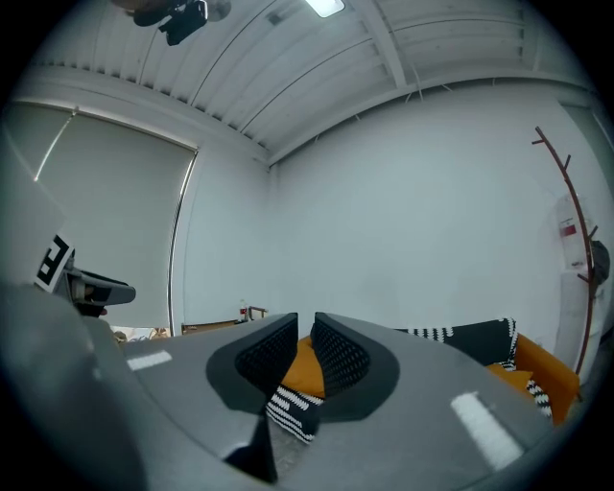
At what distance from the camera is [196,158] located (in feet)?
3.931

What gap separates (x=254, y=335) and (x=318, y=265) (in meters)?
1.327

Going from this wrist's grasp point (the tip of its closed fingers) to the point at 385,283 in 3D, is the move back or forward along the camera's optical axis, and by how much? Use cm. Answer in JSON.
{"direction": "forward", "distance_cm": 88.3}

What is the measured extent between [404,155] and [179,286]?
2.205 m

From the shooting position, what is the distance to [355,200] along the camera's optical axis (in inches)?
48.50

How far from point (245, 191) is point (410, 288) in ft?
6.301

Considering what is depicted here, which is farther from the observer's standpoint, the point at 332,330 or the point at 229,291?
the point at 229,291

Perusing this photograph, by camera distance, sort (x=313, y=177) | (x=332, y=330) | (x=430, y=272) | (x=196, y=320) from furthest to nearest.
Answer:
(x=313, y=177) → (x=196, y=320) → (x=430, y=272) → (x=332, y=330)

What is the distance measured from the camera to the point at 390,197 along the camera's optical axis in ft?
3.421

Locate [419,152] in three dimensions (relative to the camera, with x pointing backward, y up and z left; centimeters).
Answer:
(-90.8, 73.5, -92.9)

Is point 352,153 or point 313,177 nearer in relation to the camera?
point 352,153

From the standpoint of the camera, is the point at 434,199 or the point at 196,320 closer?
the point at 434,199

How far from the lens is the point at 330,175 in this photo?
143.7cm

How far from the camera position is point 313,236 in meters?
1.461

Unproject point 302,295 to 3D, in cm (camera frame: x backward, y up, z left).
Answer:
(-143.7, -55.0, 4.2)

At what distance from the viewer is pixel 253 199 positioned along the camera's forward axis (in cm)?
173.8

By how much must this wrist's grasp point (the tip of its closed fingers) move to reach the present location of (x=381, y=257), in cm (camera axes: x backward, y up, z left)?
(-93.1, -6.4, -57.6)

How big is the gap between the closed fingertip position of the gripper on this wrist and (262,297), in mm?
1705

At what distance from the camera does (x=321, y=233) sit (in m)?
1.404

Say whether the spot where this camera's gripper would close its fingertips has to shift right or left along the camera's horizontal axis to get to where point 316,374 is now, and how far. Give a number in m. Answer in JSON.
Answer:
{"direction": "right", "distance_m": 0.060}

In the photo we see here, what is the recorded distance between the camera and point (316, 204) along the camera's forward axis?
149.5 centimetres

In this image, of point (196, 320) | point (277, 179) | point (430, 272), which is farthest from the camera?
point (277, 179)

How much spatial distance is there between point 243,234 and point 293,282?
0.773m

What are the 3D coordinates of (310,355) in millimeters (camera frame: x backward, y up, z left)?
(-865, -789, -25)

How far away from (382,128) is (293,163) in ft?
3.812

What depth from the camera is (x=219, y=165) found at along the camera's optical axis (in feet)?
4.616

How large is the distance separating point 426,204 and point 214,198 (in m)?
1.909
